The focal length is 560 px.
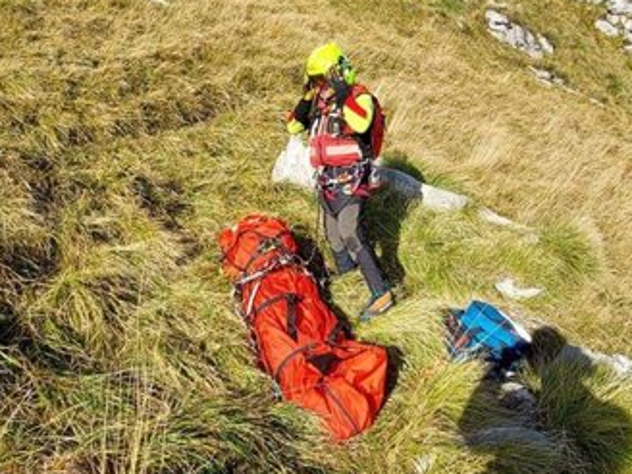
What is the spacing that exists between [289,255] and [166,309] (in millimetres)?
1117

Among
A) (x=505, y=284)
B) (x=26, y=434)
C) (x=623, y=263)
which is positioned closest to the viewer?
(x=26, y=434)

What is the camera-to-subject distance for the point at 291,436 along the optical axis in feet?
12.2

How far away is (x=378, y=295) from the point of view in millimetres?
5151

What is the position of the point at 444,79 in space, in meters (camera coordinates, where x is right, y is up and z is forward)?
(2.98, 3.61, 12.75)

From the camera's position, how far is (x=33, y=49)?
7.48 meters

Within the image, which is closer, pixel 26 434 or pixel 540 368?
pixel 26 434

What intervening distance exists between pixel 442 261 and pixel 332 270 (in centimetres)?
125

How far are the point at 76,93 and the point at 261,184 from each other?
2.58 m

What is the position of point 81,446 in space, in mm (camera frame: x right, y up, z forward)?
(-1235, -1112, 3107)

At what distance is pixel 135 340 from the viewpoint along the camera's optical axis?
4.10m

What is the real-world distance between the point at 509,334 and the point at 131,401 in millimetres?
3131

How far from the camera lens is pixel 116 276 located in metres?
4.63

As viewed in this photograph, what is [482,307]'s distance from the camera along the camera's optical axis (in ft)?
16.9

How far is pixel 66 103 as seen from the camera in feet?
22.1

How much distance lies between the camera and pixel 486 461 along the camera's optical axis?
138 inches

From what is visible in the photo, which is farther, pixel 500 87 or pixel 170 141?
pixel 500 87

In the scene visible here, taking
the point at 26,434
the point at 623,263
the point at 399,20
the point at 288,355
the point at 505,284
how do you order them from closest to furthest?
the point at 26,434 < the point at 288,355 < the point at 505,284 < the point at 623,263 < the point at 399,20

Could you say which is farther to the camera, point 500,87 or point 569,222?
point 500,87

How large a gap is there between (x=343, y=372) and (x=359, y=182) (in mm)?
2006

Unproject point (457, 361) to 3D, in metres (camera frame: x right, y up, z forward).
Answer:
(1.08, -0.93, 4.19)

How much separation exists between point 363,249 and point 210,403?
2134 mm

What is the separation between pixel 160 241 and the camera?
510 cm
